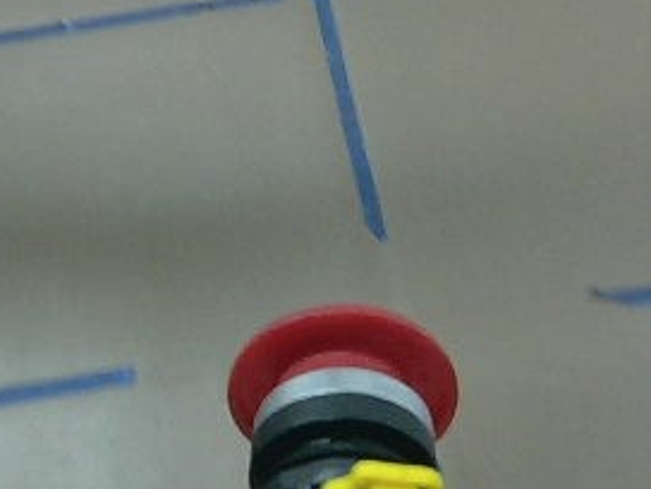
distance camera to the surface at (x=92, y=343) = 20.3 inches
depth at the surface at (x=384, y=293) = 20.7 inches
the surface at (x=173, y=296) distance to camera = 20.7 inches
est. distance the surface at (x=384, y=293) to the surface at (x=173, y=296) = 3.9 inches
the surface at (x=281, y=224) z-depth = 21.4 inches
distance the surface at (x=393, y=94) to the surface at (x=484, y=224) = 3.5 inches
Euclidean the surface at (x=92, y=343)–the surface at (x=633, y=248) = 10.2 inches
camera range to the surface at (x=633, y=248) = 21.1 inches
